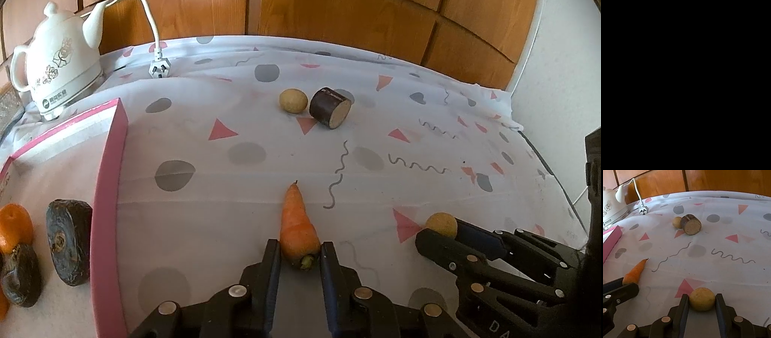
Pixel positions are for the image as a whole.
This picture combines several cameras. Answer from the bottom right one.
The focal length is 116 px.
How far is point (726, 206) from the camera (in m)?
0.25
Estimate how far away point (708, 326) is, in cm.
10.2
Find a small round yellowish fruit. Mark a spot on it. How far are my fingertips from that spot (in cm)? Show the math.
Where the fingertips would meet: pixel (702, 298), depth ≈ 12.9 cm
Small round yellowish fruit: pixel (702, 301), depth ≈ 10.6 cm
Ahead = object depth − fingertip depth = 10.6 − 12.9 = -2.3 cm
Right of the fingertips ≈ 0.0 cm
Down from the fingertips ≈ -0.3 cm
Straight-line distance = √(ahead² + right² + down²) = √((-2.3)² + 0.0² + (-0.3)²) = 2.3 cm
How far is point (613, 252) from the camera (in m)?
0.20
